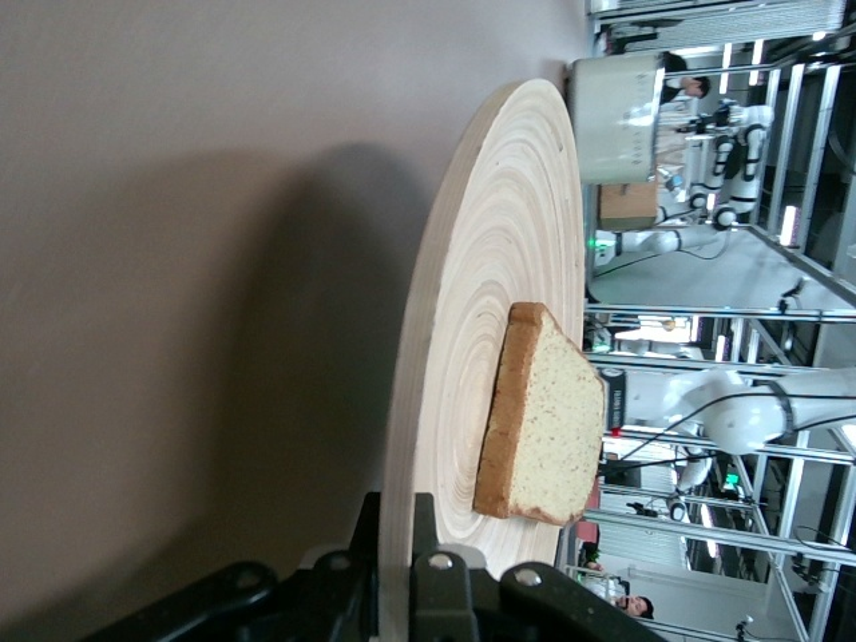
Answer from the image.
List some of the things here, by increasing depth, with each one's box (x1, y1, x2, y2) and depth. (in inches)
bread slice: [473, 302, 605, 524], 11.5 in
white container: [567, 54, 665, 185], 38.9 in

